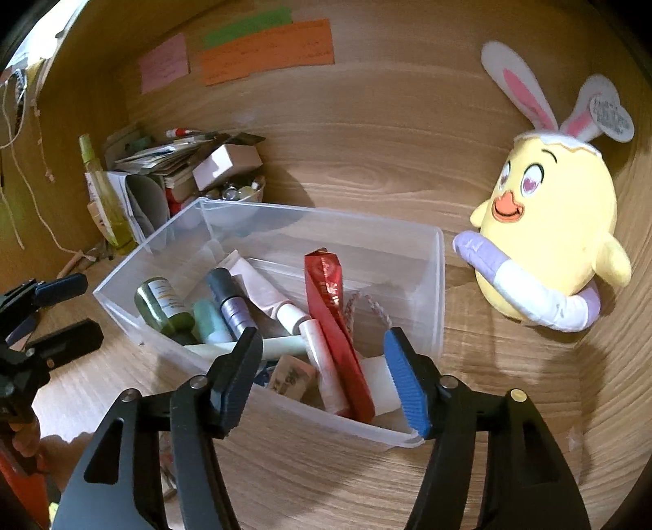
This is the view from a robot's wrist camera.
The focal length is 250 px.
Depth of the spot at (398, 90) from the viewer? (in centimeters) About 21.8 cm.
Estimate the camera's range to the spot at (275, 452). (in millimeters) About 137 mm.
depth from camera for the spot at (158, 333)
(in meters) About 0.126 m.
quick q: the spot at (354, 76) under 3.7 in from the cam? No.
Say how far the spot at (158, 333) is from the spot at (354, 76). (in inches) About 12.2 in.
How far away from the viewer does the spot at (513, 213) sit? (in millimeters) About 153 mm.
